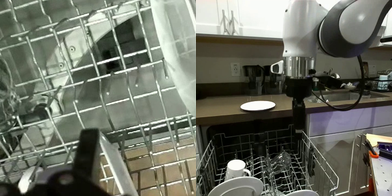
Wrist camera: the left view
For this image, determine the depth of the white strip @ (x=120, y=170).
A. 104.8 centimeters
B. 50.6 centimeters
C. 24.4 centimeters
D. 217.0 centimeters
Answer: B
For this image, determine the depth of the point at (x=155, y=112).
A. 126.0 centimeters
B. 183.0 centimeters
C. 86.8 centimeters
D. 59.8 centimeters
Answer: D
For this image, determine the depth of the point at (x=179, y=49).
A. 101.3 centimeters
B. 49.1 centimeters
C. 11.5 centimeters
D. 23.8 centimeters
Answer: B
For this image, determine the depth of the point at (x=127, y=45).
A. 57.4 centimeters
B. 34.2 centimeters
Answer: A
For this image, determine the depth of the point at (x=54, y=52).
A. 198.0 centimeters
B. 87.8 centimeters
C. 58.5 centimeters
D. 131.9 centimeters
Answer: C
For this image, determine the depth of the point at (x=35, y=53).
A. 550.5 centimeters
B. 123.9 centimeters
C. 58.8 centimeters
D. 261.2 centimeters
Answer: C
